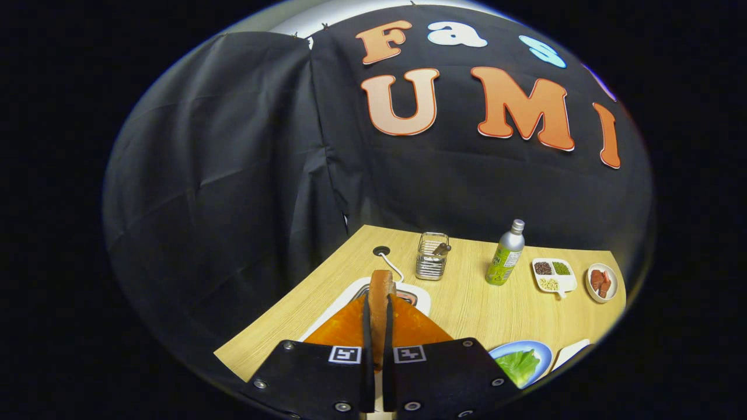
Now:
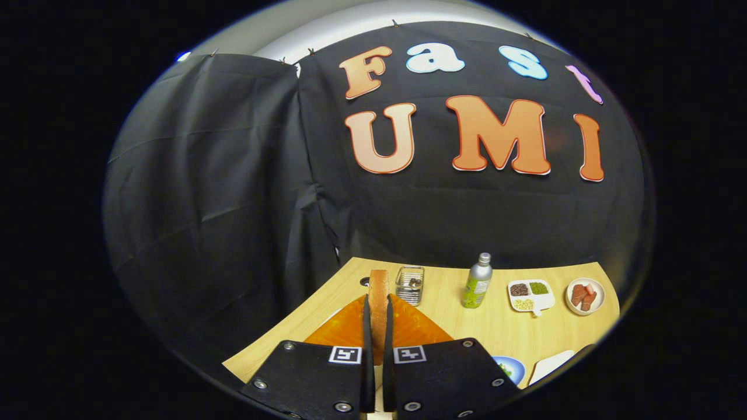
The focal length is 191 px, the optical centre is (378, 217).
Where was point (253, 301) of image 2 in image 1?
[253, 275]
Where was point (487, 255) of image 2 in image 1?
[520, 222]
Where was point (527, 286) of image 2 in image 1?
[550, 265]
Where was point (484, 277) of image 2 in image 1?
[516, 248]
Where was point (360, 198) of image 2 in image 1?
[374, 163]
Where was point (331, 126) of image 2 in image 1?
[344, 91]
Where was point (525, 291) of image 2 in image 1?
[549, 271]
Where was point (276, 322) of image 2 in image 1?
[277, 299]
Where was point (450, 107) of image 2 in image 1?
[475, 75]
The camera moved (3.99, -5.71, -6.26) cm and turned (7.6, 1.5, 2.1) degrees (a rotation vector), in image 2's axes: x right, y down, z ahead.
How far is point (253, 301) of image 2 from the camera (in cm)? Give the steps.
Match in image 1: (253, 275)
Lens distortion: too large to triangulate
Depth by eye ≈ 63.3 cm
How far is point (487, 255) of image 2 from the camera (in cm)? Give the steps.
Match in image 1: (520, 222)
Lens distortion: too large to triangulate
Depth by eye ≈ 39.5 cm
